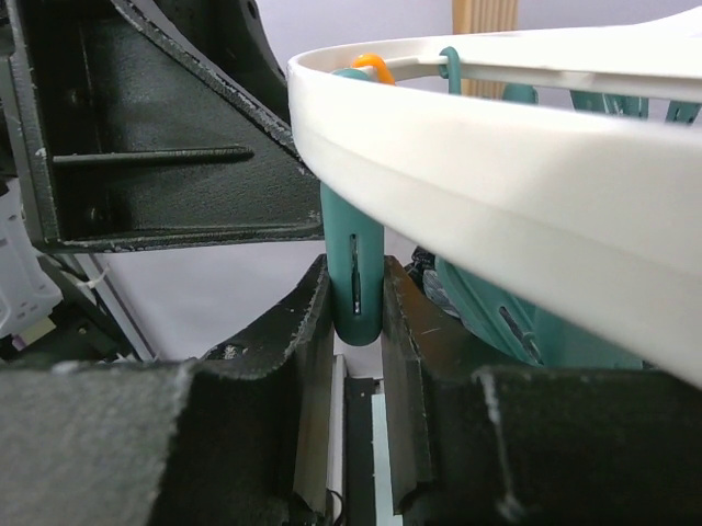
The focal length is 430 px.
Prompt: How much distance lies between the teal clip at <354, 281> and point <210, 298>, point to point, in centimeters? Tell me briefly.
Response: About 49.9 cm, straight-line.

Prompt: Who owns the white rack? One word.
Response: Unknown

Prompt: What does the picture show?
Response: A dark gripper's two jaws hold a teal clip hanging from a curved white plastic frame, with more teal pieces behind it.

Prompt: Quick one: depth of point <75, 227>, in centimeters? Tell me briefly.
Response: Looks like 12.3 cm.

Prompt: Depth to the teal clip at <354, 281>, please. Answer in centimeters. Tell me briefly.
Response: Roughly 13.0 cm from the viewpoint.

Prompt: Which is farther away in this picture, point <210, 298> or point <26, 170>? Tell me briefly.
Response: That's point <210, 298>.

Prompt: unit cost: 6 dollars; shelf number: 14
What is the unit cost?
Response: 6 dollars

